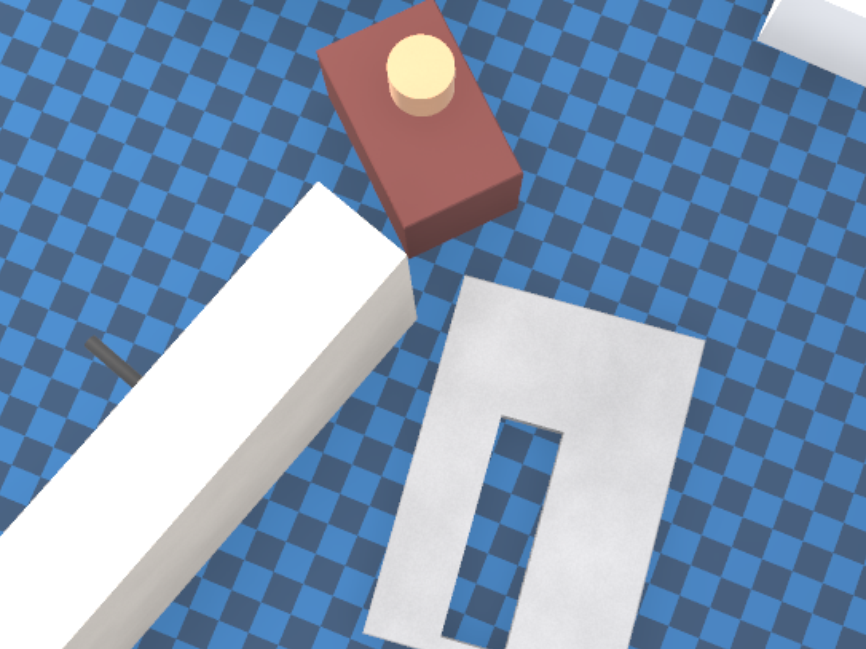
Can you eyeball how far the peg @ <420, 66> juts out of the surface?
1.5 cm

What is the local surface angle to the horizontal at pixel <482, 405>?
0°

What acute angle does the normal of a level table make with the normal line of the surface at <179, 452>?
0°

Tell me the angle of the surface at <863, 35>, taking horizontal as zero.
90°

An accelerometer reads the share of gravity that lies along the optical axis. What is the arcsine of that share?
79°

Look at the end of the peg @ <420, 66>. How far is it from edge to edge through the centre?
2.2 cm

